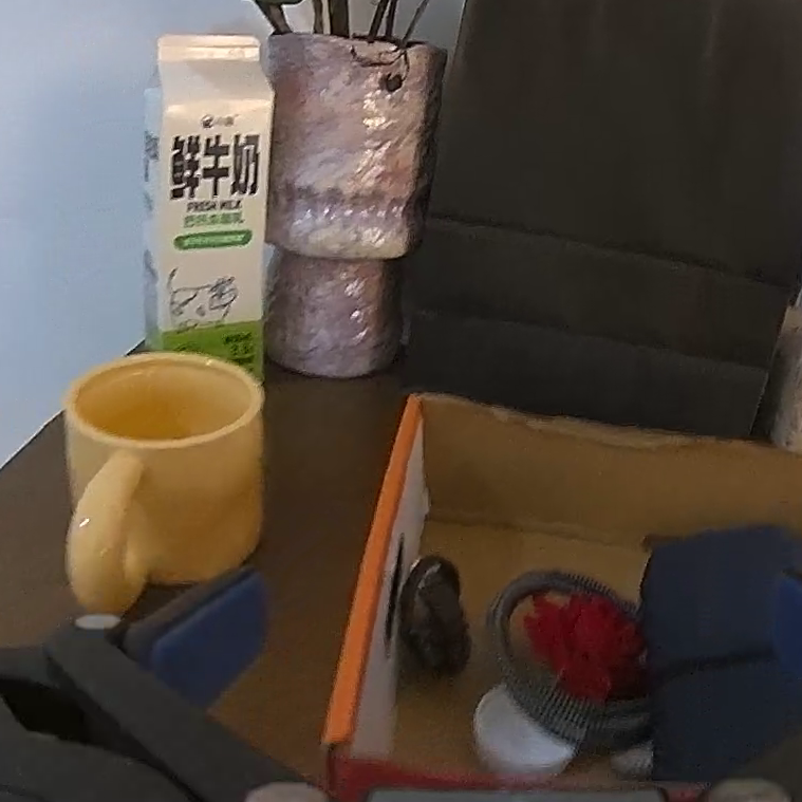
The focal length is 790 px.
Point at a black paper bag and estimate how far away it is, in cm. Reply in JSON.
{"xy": [612, 204], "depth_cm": 51.4}
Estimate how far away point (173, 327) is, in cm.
47.8
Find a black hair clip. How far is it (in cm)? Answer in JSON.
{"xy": [437, 616], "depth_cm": 31.4}
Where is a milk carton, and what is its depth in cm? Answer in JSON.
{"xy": [210, 204], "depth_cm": 46.0}
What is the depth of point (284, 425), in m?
0.495
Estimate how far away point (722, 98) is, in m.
0.482
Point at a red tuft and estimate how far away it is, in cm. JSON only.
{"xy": [580, 648], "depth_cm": 29.4}
